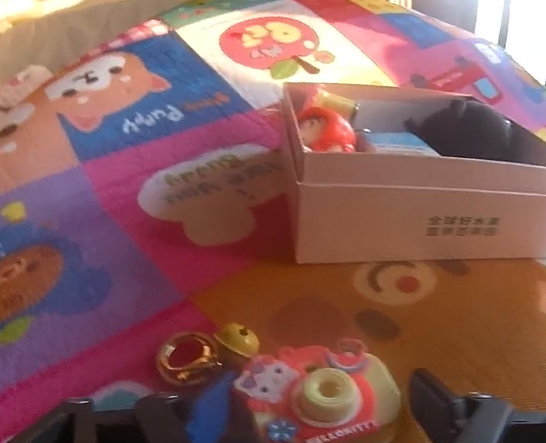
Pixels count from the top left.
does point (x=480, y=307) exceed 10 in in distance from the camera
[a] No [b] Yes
a
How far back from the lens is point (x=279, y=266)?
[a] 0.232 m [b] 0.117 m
a
